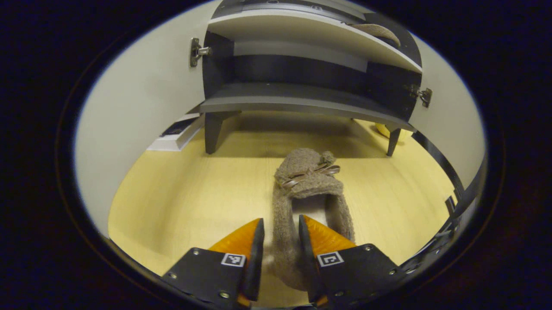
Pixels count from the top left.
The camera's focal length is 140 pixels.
pixel (382, 142) range from camera ... 35.4 cm
direct distance pixel (265, 100)–the pale yellow wood-grain floor seen at (172, 202) ... 24.9 cm
nearer item, the pale yellow wood-grain floor seen at (172, 202) vs pixel (299, 80) ... the pale yellow wood-grain floor seen at (172, 202)
pixel (265, 100) vs pixel (318, 218) closest ... pixel (318, 218)
range to pixel (356, 236) ... 14.4 cm
farther of pixel (226, 73) and pixel (254, 76) ... pixel (254, 76)
